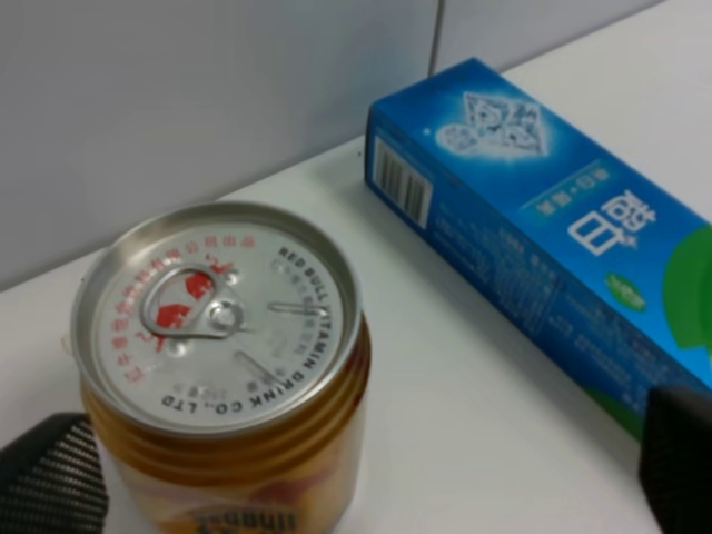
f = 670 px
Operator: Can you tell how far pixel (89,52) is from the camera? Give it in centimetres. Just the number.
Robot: 28.0
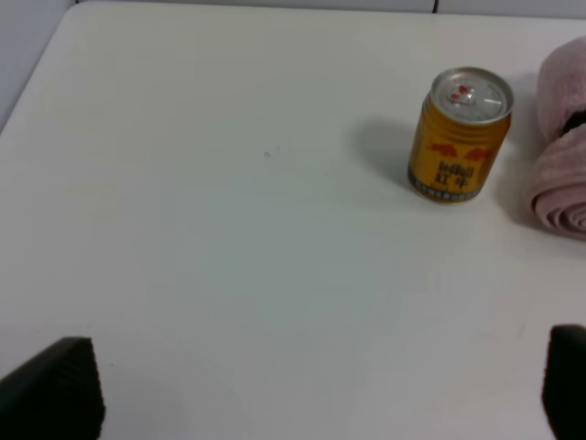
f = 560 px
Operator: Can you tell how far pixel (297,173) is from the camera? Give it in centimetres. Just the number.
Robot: 48.0
